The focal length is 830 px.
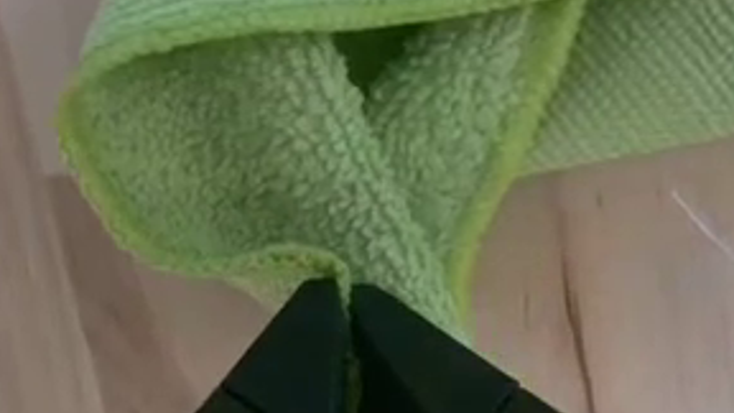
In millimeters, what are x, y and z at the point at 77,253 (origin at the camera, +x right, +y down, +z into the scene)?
(-50, 8, 140)

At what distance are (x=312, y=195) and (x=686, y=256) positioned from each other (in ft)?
0.200

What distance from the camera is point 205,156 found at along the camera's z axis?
0.117m

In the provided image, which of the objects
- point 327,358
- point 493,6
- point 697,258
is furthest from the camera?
point 697,258

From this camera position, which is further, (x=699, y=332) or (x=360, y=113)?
(x=699, y=332)

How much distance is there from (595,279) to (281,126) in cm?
5.7

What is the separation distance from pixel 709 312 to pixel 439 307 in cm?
4.9

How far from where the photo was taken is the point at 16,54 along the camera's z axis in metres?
0.137

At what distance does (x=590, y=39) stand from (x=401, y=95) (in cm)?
2.8

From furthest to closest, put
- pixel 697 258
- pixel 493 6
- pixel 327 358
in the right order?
pixel 697 258 → pixel 493 6 → pixel 327 358

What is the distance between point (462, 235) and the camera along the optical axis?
11.9 centimetres

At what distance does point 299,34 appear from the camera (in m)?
0.111

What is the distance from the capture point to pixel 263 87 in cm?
11.2

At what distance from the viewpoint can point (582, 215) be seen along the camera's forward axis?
0.439ft

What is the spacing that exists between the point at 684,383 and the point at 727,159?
0.035m

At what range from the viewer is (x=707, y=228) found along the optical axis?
0.133m

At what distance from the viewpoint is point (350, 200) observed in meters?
0.112

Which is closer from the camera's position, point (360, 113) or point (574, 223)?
point (360, 113)

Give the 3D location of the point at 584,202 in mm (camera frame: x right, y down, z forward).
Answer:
(33, -1, 134)

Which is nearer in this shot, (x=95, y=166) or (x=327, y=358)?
(x=327, y=358)

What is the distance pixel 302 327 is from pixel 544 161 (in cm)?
5.3

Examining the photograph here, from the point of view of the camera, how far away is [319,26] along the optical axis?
0.109m

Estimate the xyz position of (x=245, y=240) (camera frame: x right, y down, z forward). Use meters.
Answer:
(-0.017, 0.005, 0.118)
